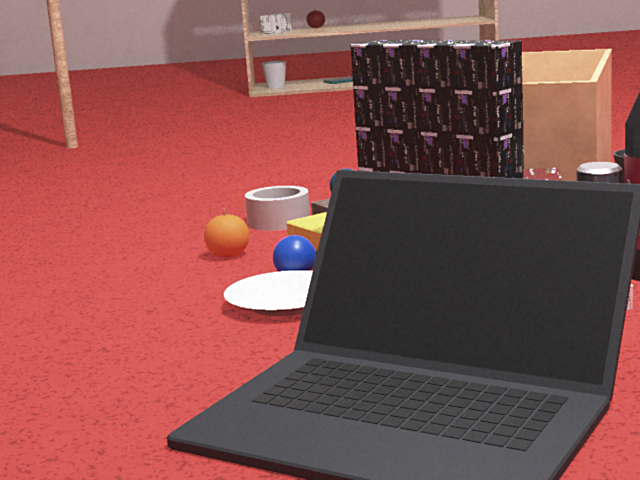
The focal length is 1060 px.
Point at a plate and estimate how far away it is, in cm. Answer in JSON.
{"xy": [272, 293], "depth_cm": 131.0}
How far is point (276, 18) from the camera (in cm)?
324.3
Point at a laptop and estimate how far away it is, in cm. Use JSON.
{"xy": [442, 334], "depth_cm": 102.6}
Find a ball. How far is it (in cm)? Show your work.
Pixel: (294, 254)
Edge pixels: (293, 235), (294, 270)
Apparent size = √((294 - 293)² + (270 - 235)²) = 35 px
Actual size ≈ 4.5 cm
Distance from the camera = focal length × actual size / apparent size = 1060 × 4.5 / 35 = 136.3 cm
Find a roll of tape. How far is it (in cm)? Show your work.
Pixel: (276, 208)
Edge pixels: (246, 210), (308, 206)
Apparent size = √((308 - 246)² + (210 - 206)²) = 62 px
Actual size ≈ 9.7 cm
Distance from the camera = focal length × actual size / apparent size = 1060 × 9.7 / 62 = 165.8 cm
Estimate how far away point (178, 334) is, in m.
1.20
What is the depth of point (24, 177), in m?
2.19
